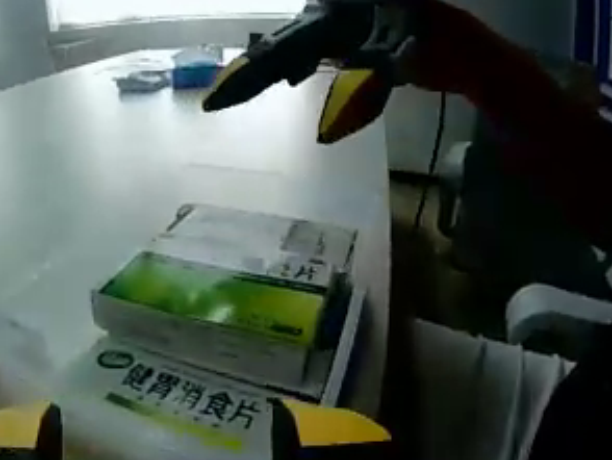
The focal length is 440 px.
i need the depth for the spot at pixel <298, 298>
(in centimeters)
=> around 23.0 centimeters
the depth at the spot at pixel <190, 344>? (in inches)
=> around 8.4 inches
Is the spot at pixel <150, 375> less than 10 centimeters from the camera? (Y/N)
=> N
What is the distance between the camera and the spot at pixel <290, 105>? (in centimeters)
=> around 86.4 centimeters
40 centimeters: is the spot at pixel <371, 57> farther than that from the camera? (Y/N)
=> N
